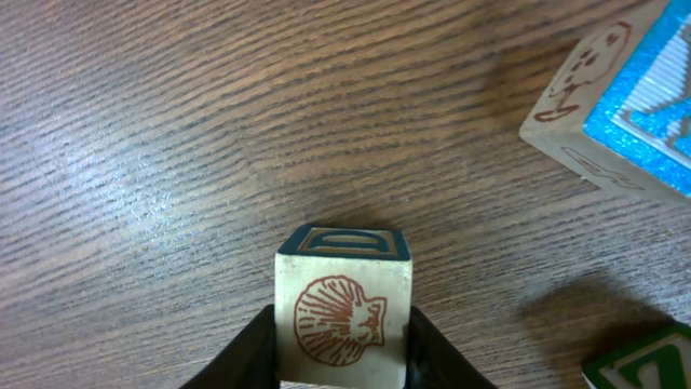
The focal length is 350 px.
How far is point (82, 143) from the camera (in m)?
0.11
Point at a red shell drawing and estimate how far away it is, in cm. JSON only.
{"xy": [339, 317], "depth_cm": 7.6}
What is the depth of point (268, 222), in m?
0.10
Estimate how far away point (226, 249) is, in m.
0.11
